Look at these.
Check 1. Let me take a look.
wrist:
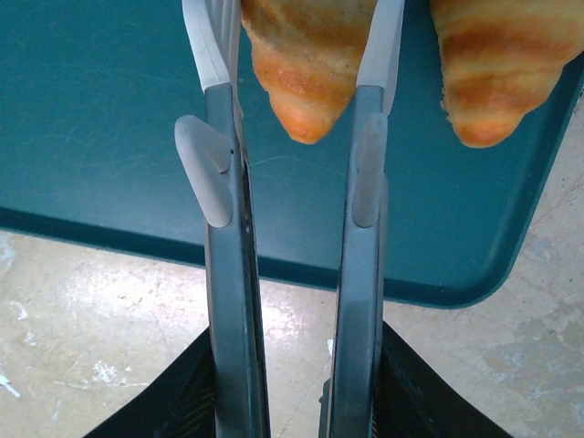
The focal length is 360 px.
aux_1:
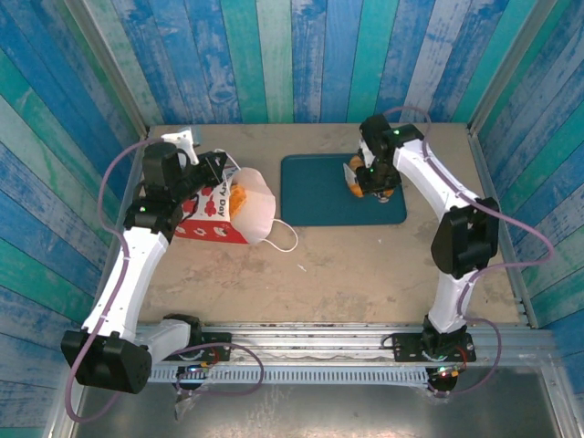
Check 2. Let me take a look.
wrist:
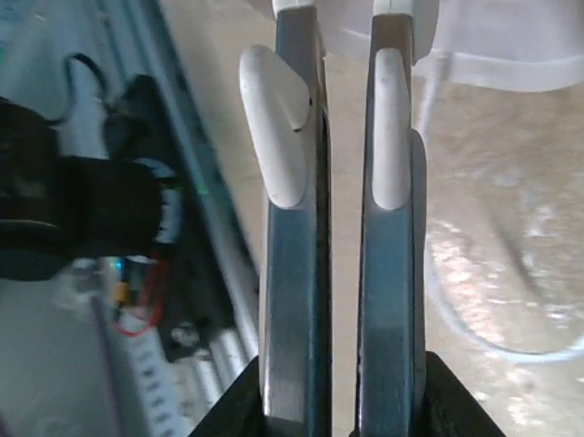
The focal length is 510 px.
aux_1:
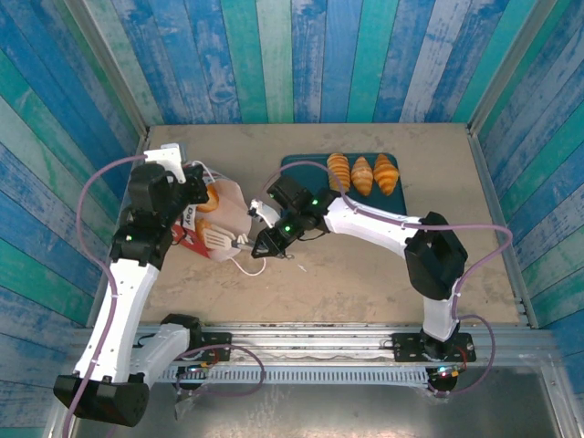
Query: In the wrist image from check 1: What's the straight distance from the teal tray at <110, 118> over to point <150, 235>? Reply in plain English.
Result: Somewhere around 0.072 m.
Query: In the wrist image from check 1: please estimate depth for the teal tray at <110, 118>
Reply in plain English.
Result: About 0.201 m.
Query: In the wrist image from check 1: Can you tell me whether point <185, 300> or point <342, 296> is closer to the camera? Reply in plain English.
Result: The nearer one is point <342, 296>.
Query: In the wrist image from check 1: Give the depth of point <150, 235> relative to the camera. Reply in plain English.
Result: The camera is 0.222 m from point <150, 235>.
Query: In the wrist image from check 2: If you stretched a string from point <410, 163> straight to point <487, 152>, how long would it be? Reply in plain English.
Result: It comes to 0.145 m.
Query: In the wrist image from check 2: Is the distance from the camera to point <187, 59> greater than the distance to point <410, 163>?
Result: yep
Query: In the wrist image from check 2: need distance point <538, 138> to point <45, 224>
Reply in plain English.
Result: Looks like 0.229 m.
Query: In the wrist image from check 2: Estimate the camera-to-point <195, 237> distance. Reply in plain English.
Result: It's about 0.327 m away.
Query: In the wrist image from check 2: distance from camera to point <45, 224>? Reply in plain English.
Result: Point <45, 224> sits about 0.259 m away.
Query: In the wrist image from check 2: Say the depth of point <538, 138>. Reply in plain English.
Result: Approximately 0.190 m.
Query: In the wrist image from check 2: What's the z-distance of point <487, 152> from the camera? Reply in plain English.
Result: Estimated at 0.205 m.
